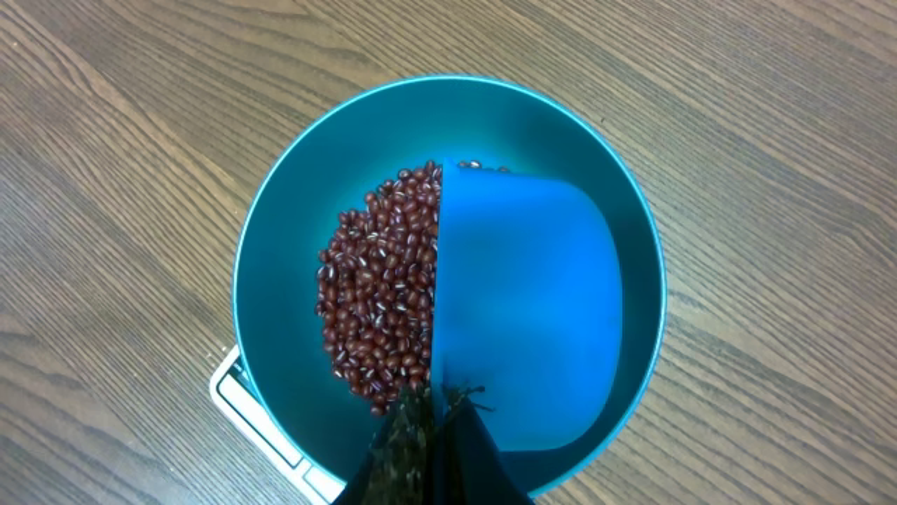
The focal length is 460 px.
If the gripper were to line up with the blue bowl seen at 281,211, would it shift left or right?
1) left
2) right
1)
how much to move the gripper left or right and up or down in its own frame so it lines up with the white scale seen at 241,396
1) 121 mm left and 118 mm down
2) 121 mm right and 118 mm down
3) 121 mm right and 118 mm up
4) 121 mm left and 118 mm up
1)
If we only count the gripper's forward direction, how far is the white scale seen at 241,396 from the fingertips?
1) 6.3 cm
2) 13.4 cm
2)
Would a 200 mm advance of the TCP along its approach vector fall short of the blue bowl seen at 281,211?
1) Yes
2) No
2)
